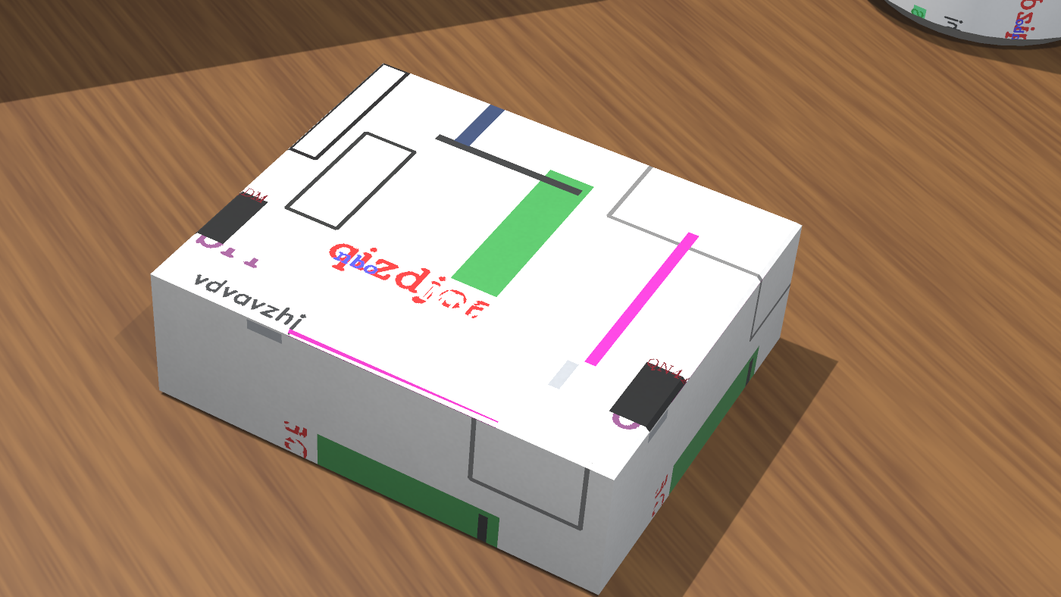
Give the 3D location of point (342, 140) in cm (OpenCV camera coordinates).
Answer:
(-3.6, -3.0, 39.8)

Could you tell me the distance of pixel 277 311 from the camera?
1.185ft

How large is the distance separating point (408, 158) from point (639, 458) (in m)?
0.08

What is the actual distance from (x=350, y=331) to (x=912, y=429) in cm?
11.1

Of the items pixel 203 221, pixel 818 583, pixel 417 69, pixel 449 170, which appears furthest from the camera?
pixel 417 69

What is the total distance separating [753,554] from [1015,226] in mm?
115

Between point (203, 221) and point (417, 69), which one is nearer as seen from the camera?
point (203, 221)

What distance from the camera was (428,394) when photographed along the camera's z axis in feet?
1.14

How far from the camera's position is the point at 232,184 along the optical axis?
43.5cm

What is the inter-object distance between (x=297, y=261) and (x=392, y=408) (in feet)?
0.12

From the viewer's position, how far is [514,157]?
398 millimetres

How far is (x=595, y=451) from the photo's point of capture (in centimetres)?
34.1

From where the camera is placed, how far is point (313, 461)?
375mm

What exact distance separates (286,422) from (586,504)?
6.2 centimetres

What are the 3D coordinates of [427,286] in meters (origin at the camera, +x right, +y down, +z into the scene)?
(-0.018, -0.002, 0.368)

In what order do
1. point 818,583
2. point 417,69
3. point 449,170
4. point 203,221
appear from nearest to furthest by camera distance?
point 818,583
point 449,170
point 203,221
point 417,69

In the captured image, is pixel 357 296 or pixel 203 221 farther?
pixel 203 221

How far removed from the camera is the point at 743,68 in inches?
18.83

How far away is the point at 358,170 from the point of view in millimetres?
392

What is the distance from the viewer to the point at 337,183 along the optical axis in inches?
15.29

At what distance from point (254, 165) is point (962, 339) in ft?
0.50

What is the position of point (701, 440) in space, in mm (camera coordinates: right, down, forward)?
(32, 26, 382)
